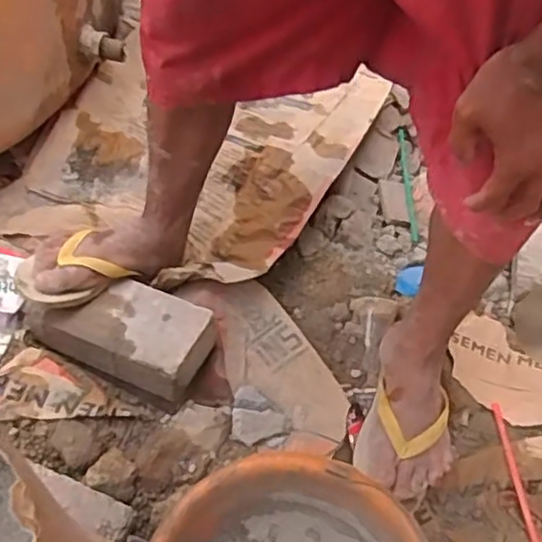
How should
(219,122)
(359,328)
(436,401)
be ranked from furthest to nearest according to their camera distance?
(359,328) > (436,401) > (219,122)

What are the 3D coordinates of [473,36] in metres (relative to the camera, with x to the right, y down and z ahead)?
(0.148, -0.170, 0.497)

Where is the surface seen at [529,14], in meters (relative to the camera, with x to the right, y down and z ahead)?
(0.182, -0.181, 0.482)

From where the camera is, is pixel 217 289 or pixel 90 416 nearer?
pixel 90 416

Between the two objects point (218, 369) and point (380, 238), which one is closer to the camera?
point (218, 369)

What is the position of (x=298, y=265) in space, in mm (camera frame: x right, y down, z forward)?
(39, -8, 986)

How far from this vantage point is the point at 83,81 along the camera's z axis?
3.429 feet

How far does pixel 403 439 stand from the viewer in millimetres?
782

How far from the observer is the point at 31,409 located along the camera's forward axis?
0.792 metres

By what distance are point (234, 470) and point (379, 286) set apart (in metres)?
0.438

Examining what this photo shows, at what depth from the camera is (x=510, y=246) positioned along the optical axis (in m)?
0.645

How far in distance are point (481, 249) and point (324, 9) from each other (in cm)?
26.5

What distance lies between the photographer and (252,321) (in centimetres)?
91.7

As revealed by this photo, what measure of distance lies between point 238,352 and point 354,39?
0.422 meters

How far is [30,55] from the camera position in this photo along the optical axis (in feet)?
2.875

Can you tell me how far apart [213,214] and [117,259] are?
0.197 m

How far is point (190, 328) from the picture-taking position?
2.669ft

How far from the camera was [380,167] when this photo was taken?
1.138m

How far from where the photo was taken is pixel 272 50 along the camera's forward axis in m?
0.637

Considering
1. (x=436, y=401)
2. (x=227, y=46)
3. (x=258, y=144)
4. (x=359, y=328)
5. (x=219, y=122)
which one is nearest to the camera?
(x=227, y=46)

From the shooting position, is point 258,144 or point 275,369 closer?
point 275,369

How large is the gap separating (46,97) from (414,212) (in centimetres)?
57.8

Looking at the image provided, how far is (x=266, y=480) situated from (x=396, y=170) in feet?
2.224
